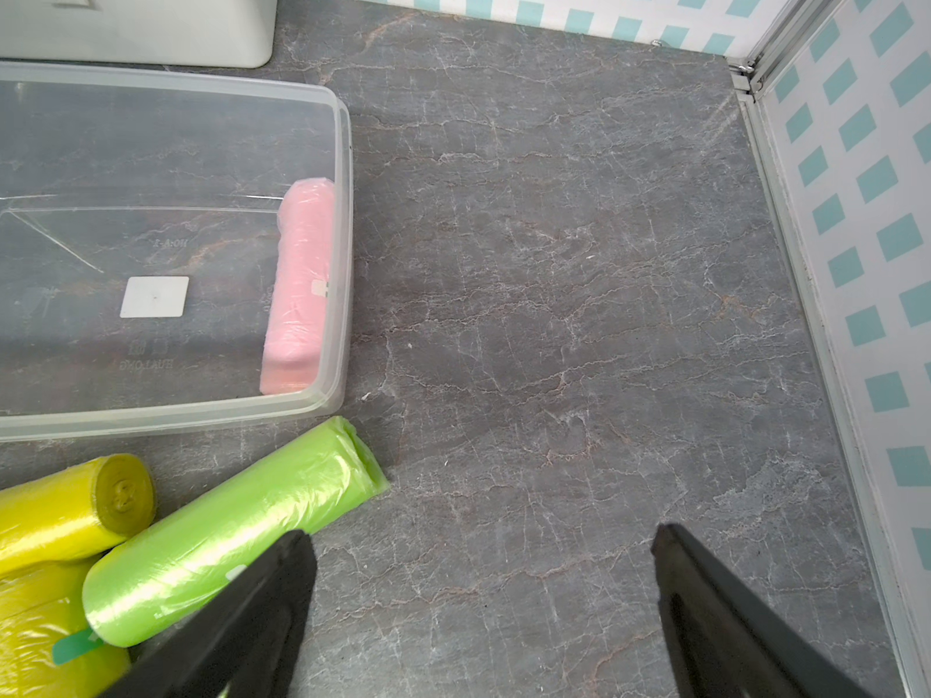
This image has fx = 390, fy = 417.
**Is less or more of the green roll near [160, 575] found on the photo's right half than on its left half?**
less

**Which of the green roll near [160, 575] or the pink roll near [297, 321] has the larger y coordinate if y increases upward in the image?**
the pink roll

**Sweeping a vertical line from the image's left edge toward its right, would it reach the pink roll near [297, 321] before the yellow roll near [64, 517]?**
no

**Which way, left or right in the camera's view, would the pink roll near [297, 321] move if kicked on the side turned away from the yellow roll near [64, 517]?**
left

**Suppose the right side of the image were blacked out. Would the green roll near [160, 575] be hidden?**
no

